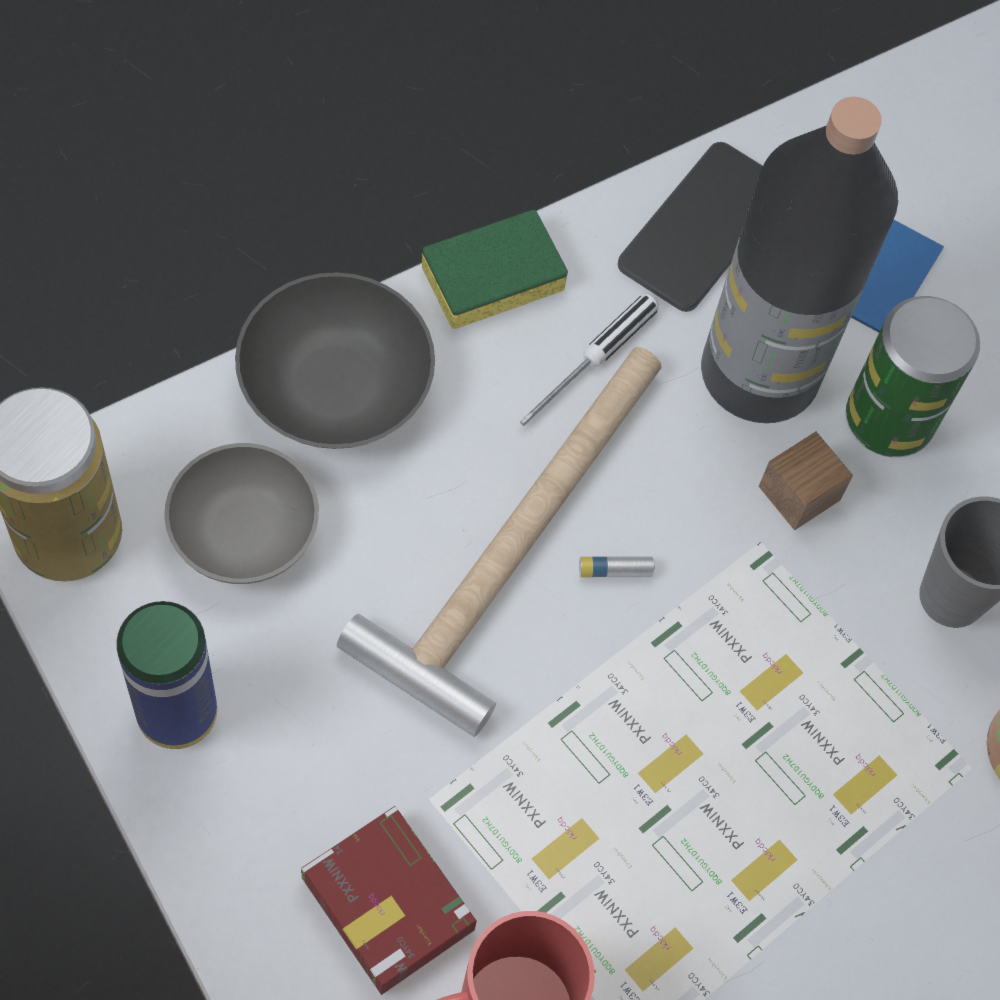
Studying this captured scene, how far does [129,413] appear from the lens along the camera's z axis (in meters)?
1.451

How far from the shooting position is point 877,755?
1.381 m

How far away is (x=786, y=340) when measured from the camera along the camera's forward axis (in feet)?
4.502

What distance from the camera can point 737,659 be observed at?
4.604 feet

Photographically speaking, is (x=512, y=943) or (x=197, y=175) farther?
(x=197, y=175)

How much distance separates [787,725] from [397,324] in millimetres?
392

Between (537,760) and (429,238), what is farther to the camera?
(429,238)

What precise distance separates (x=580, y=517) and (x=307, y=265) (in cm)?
89.5

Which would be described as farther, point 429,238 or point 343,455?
point 429,238

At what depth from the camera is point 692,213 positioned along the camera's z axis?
154.2 cm

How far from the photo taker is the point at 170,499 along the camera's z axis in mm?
1390

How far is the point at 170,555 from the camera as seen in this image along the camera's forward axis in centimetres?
140.8

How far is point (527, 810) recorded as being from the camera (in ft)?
4.427

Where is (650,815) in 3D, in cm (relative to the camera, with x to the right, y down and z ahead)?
(9.8, 20.6, 135.3)

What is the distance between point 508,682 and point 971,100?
60.9cm

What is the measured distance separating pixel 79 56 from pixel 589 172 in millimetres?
593

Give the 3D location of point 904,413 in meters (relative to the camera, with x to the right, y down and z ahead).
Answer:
(0.276, -0.059, 1.412)

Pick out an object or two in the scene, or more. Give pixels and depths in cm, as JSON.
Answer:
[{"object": "sponge", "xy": [494, 269], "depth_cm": 148.9}, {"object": "battery", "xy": [616, 566], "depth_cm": 141.1}]
